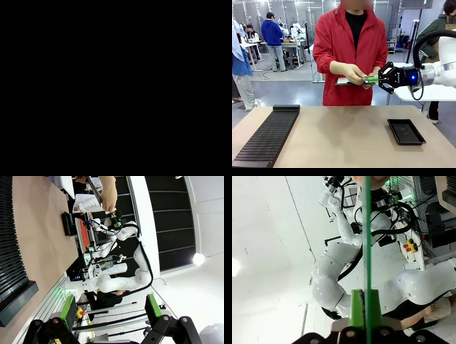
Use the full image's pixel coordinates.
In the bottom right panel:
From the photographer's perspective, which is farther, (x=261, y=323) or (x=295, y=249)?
(x=295, y=249)

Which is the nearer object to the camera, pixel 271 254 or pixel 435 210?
pixel 435 210

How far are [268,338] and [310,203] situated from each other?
9.477 feet

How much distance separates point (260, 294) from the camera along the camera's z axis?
4.97m

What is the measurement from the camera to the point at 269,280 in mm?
5381

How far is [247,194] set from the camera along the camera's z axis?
4605mm

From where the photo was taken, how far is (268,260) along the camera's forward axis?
5.46 m

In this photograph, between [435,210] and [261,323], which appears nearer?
[435,210]

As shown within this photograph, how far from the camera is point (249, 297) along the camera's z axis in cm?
494.1

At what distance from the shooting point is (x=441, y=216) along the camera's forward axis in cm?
191.2

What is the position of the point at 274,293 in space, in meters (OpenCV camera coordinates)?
(-1.532, 0.744, 4.878)

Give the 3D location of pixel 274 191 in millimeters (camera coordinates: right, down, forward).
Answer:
(-1520, -1446, 4648)

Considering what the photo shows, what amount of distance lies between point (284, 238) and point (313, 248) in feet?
2.39

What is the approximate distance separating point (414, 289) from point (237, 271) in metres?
3.41

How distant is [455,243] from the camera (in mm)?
2400

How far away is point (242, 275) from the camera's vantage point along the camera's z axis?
5.60 metres

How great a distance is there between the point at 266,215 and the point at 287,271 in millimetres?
1483
